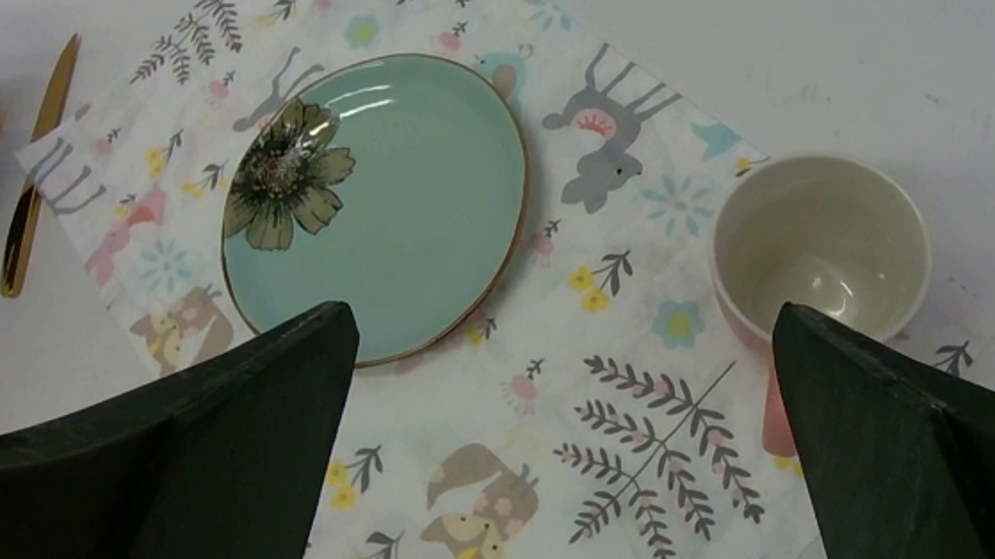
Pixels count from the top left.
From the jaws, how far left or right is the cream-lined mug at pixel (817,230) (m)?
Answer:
0.120 m to the right
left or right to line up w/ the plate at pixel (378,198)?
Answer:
left
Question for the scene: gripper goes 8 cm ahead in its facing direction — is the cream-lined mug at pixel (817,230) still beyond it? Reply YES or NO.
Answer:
YES
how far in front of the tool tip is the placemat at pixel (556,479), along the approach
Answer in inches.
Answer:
1.9 in
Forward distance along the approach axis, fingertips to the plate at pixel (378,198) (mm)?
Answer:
208 mm
